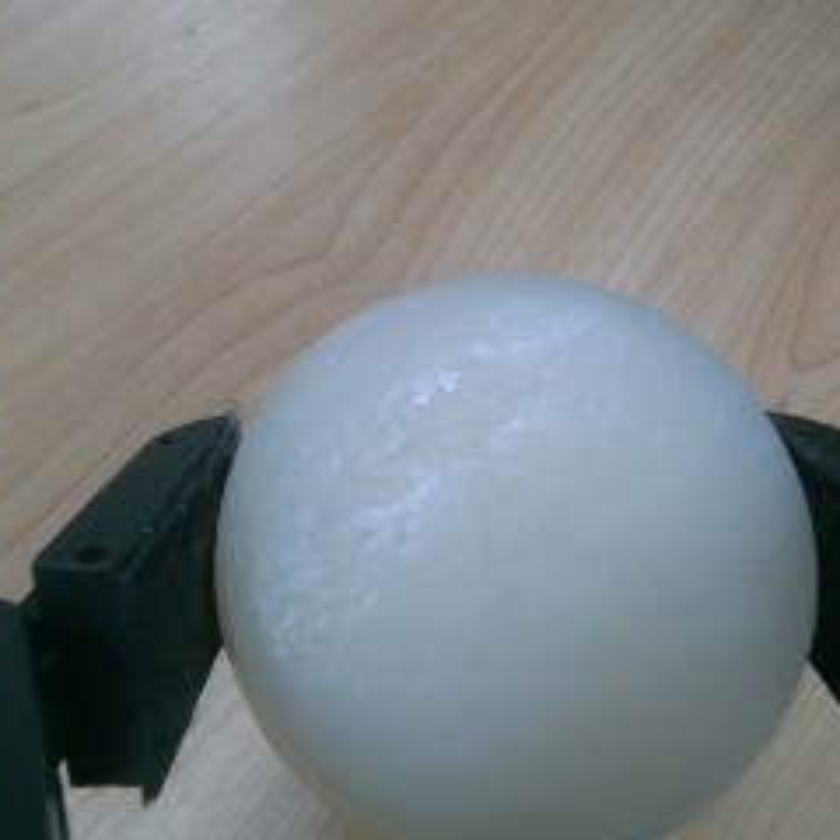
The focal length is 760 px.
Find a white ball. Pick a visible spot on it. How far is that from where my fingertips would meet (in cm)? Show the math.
Where the fingertips would meet: at (485, 470), depth ≈ 11.4 cm
White ball: at (519, 565), depth ≈ 6.9 cm
Forward = object depth - fingertip depth = 6.9 - 11.4 = -4.5 cm
Right of the fingertips ≈ -0.1 cm
Down from the fingertips ≈ 0.6 cm
Distance = √(forward² + right² + down²) = √((-4.5)² + (-0.1)² + 0.6²) = 4.5 cm
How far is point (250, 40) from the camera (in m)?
0.24
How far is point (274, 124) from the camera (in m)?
0.23
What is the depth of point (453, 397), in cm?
7.5
